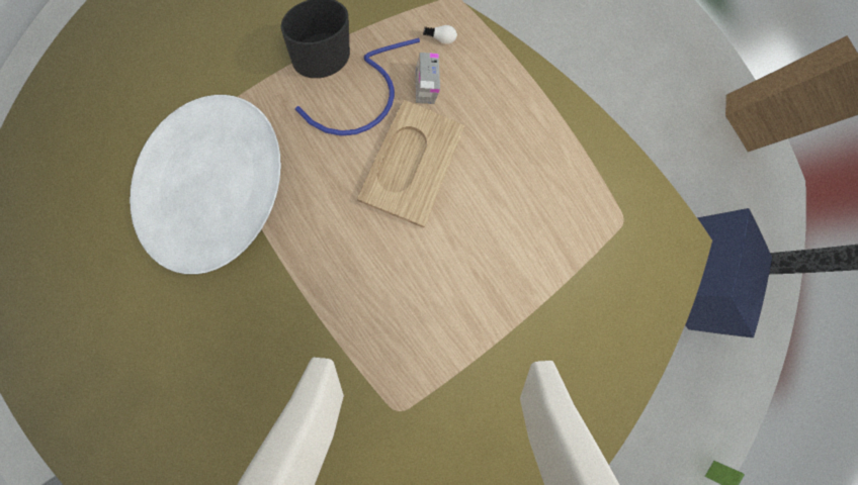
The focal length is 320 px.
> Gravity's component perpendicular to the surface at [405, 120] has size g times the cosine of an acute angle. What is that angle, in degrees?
1°
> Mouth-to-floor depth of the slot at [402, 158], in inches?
0.3in
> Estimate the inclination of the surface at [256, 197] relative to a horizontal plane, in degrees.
19°
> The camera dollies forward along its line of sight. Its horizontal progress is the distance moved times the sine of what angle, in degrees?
11°
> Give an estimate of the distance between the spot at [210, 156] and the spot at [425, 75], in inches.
10.5in
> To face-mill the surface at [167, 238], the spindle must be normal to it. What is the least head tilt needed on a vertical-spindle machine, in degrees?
20°
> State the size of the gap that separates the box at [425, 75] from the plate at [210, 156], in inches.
6.5in
